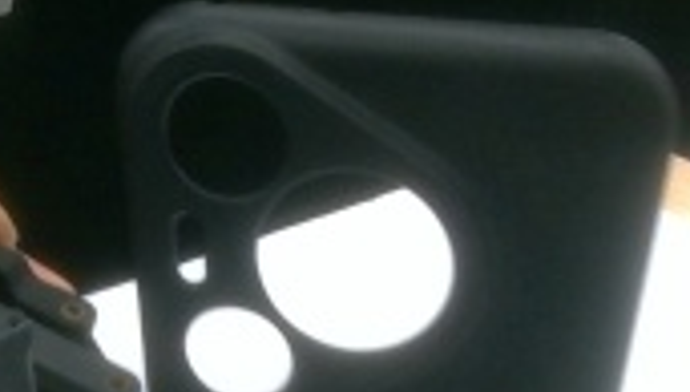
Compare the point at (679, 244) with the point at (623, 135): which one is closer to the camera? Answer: the point at (623, 135)
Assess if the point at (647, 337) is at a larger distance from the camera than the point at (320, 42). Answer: yep
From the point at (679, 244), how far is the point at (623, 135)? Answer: about 357 millimetres
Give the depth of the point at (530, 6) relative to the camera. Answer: about 1564 millimetres
